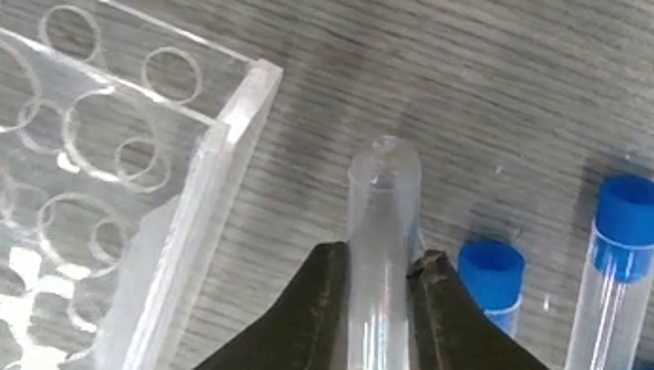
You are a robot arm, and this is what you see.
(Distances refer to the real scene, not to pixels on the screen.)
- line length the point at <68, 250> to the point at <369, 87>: 7.1 cm
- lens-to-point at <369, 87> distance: 14.9 cm
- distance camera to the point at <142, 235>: 16.5 cm
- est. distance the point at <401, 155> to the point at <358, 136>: 0.9 cm
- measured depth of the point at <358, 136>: 15.4 cm
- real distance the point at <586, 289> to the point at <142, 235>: 8.8 cm
